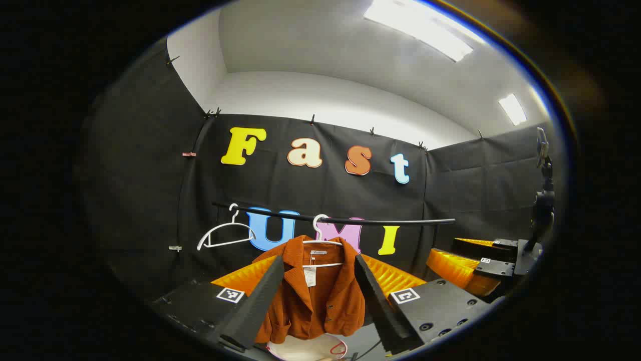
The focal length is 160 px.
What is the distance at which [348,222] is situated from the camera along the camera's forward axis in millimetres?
453

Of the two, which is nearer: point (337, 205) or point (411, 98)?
point (337, 205)

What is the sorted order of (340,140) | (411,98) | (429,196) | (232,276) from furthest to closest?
1. (411,98)
2. (340,140)
3. (429,196)
4. (232,276)

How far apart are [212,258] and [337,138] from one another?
1351 millimetres

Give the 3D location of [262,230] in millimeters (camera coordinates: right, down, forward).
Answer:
(-352, 326, 894)

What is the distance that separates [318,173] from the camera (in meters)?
1.043

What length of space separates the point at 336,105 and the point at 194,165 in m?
1.610

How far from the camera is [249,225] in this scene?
2.923 feet

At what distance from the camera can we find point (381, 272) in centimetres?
10.2

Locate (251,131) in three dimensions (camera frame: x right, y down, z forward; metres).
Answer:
(-0.498, -0.426, 1.038)

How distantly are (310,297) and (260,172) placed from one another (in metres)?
0.845

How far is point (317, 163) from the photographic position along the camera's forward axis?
106.3 cm

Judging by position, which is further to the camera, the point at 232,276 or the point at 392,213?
the point at 392,213

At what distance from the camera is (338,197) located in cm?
102.3

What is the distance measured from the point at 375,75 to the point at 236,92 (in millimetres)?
1863

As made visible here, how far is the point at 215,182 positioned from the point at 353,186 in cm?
94.7

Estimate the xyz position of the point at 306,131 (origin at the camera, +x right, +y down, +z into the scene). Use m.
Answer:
(-0.101, -0.434, 1.120)

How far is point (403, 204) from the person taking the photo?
1.065 m

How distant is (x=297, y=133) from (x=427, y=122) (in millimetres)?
1778

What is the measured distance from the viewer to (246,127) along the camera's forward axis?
105.2 centimetres

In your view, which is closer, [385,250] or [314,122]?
[385,250]

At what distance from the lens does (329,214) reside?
990 mm

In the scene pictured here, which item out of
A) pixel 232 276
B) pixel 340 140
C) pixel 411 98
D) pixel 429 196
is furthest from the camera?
pixel 411 98
